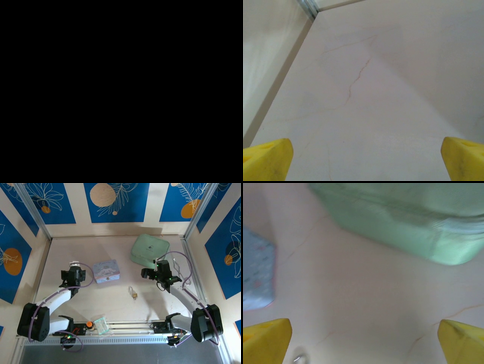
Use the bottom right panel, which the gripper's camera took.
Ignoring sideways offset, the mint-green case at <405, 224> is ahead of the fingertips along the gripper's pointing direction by 9.7 centimetres.
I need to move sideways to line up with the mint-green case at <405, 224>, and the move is 4.3 centimetres to the right.
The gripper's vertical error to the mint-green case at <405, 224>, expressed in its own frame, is 4.8 centimetres up.
